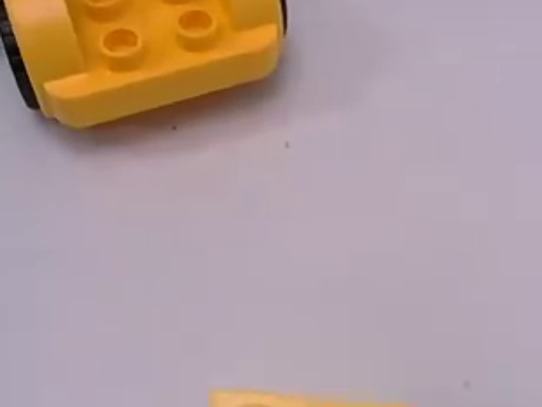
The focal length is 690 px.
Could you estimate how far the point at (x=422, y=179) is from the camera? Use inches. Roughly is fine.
6in
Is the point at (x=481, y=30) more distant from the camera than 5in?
Yes
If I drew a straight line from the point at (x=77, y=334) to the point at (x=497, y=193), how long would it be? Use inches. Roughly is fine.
4in
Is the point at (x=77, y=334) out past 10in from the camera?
No
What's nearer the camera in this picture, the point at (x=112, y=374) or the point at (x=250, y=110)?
The point at (x=112, y=374)
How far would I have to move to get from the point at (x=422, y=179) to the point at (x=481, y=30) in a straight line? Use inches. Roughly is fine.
2in
